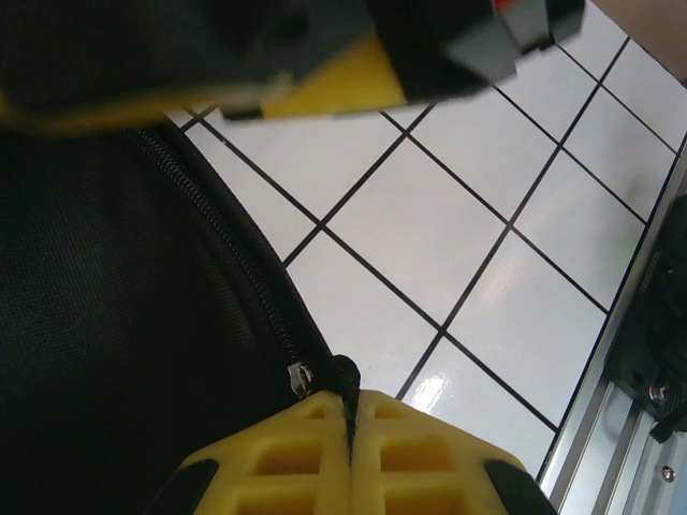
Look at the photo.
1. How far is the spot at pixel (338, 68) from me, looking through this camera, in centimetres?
~11.5 cm.
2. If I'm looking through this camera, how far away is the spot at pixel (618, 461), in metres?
~0.276 m.
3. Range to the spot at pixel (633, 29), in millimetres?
~438 mm.
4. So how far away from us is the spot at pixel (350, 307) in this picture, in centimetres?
~25.2 cm.
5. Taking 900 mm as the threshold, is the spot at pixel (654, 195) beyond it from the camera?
Nope.
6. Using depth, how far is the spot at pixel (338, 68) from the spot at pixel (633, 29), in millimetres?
~483 mm.
